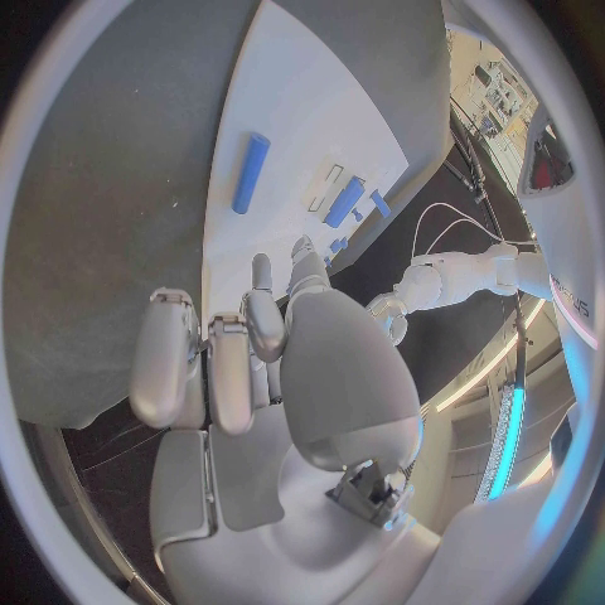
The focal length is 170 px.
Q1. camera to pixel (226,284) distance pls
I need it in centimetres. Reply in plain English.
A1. The depth of pixel (226,284) is 22.4 cm.

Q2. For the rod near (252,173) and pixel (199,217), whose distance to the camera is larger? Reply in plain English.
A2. Of the rod near (252,173) and pixel (199,217), the camera is farther from pixel (199,217).

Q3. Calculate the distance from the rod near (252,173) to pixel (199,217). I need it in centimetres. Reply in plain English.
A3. A straight line from the rod near (252,173) to pixel (199,217) would be 5.7 cm long.

